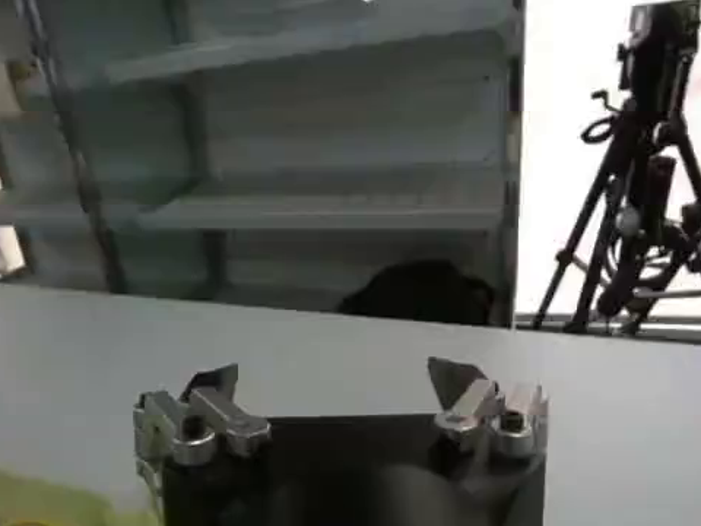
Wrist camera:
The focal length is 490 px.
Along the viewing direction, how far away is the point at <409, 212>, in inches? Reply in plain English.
The estimated depth of the point at <409, 212> from the camera is 39.8in.
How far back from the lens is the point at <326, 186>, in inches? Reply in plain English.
Relative to the camera, the point at <326, 186> sits at a depth of 49.4in.
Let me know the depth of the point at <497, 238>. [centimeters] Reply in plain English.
The distance from the camera to the point at <497, 238> is 130.5cm.
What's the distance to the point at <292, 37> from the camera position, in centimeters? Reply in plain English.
The z-distance from the camera to the point at <292, 37> is 92.8cm.
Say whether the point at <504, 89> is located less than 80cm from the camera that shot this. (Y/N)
N
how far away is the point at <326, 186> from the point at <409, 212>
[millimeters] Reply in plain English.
The estimated distance from the point at <326, 186> to the point at <409, 212> is 320mm.
